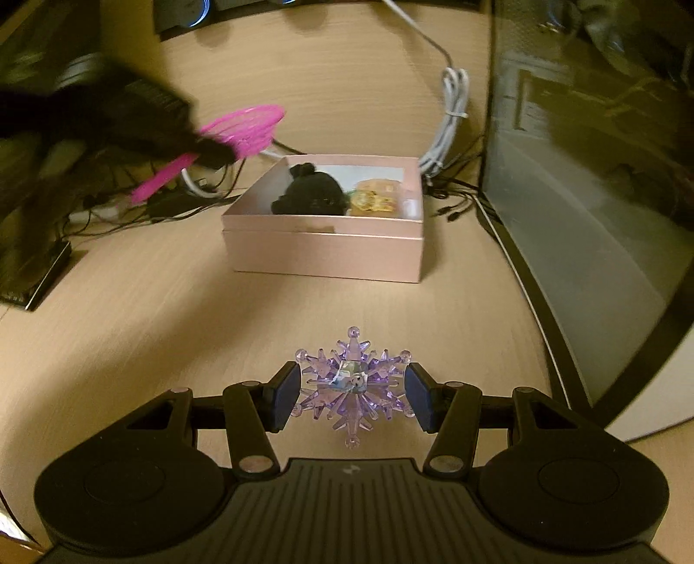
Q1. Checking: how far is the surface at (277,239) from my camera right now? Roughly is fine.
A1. 31 cm.

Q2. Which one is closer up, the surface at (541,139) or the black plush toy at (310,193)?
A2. The surface at (541,139).

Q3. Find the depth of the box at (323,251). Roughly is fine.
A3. 31 cm.

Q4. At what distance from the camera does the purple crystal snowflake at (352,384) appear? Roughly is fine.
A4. 15 cm.

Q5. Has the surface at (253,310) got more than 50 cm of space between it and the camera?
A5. No.

